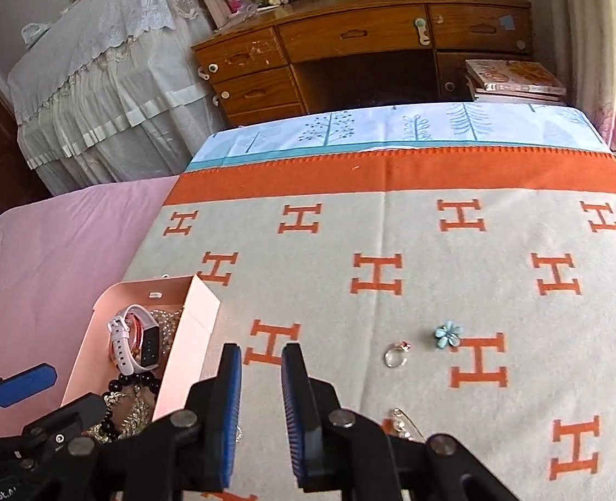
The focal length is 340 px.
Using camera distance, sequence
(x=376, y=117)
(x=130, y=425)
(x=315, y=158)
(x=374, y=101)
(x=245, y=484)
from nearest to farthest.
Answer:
1. (x=245, y=484)
2. (x=130, y=425)
3. (x=315, y=158)
4. (x=376, y=117)
5. (x=374, y=101)

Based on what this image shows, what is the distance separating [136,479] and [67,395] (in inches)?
11.53

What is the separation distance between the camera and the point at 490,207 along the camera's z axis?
1.009ft

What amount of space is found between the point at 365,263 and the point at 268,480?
0.668 feet

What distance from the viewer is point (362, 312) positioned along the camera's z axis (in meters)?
0.278

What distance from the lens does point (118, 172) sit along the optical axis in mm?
1455

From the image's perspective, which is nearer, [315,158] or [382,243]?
[382,243]

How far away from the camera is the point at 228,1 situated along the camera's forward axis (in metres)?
1.157

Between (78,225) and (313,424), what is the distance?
981 millimetres

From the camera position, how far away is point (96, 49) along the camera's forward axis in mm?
1073

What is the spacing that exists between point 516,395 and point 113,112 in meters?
1.596

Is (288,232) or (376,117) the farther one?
(376,117)

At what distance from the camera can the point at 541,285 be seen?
9.49 inches

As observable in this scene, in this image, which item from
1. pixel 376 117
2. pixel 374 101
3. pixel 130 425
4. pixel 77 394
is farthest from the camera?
pixel 374 101

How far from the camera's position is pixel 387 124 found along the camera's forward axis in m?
0.450

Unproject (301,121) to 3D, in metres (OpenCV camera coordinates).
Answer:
(-0.005, -0.210, 0.520)

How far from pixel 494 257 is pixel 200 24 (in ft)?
4.725

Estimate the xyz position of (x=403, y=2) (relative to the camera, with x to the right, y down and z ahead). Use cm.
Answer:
(31.0, -72.8, 77.0)

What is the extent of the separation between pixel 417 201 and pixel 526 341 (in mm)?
180

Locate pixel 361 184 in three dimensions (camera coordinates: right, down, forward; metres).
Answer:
(0.062, -0.075, 0.379)

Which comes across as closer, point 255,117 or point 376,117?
point 376,117

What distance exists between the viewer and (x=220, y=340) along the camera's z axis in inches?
11.71

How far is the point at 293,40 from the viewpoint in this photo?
96.2 centimetres
